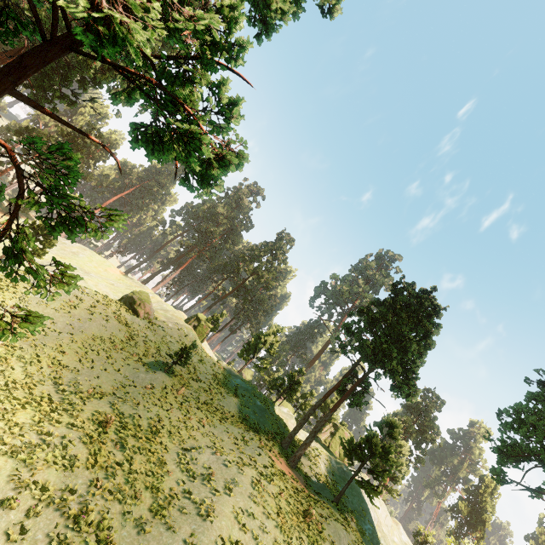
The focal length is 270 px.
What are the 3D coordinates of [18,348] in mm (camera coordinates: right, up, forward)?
(-16674, -4999, 17875)

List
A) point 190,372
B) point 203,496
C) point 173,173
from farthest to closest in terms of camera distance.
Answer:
point 173,173 > point 190,372 > point 203,496

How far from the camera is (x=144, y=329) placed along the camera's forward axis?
30891 millimetres

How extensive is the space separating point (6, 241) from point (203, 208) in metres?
35.8

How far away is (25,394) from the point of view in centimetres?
1520

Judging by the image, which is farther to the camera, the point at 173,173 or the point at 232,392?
the point at 173,173

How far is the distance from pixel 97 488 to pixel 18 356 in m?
11.2

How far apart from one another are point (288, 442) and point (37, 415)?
2173 centimetres

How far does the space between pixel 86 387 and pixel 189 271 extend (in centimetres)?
5967

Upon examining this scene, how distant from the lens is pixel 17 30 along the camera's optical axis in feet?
20.2

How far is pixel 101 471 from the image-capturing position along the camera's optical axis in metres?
12.4

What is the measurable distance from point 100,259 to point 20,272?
36.8m

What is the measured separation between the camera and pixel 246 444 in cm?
2189

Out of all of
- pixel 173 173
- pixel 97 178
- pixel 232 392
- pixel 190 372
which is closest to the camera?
pixel 190 372

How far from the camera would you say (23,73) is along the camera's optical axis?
5.86 m

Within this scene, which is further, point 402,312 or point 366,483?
point 402,312

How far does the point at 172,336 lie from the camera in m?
34.1

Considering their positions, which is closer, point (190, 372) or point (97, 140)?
point (97, 140)

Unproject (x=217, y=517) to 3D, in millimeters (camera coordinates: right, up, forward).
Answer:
(-2623, -11694, 13016)

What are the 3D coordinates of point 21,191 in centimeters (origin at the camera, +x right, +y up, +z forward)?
(-543, 176, 590)

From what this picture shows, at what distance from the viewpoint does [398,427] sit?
24062 millimetres

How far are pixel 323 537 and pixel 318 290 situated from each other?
202 feet

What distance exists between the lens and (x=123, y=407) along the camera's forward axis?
18.0 metres
